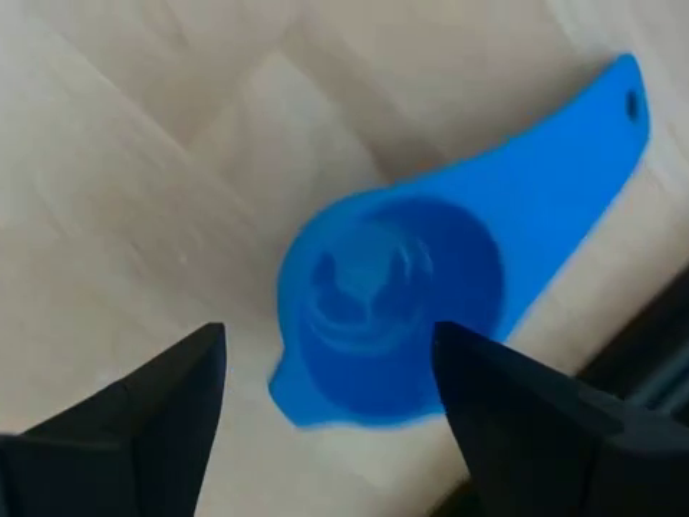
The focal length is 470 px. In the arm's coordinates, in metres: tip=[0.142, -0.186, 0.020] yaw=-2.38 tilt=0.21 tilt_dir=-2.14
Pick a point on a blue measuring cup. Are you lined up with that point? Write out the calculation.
Blue measuring cup: at (396, 300)
Spot straight below the gripper: (303, 302)
Offset right in the image ~ 0.029 m
Offset up in the image ~ -0.001 m
Image right, in the arm's axes = (cos(yaw), sin(yaw)) = (cos(-2.38), sin(-2.38)) = (-0.724, -0.690)
Image up, in the arm's axes = (-sin(yaw), cos(yaw)) = (0.690, -0.724)
Move = offset right * image right + offset up * image up = 0.029 * (-0.724, -0.690) + (-0.001) * (0.690, -0.724) = (-0.022, -0.019) m
Target = tip + move = (0.142, -0.186) + (-0.022, -0.019) = (0.120, -0.205) m
Distance to move = sqrt((-0.022)**2 + (-0.019)**2) = 0.029 m
Lined up (within 0.02 m)? 0.029 >= 0.02, so no
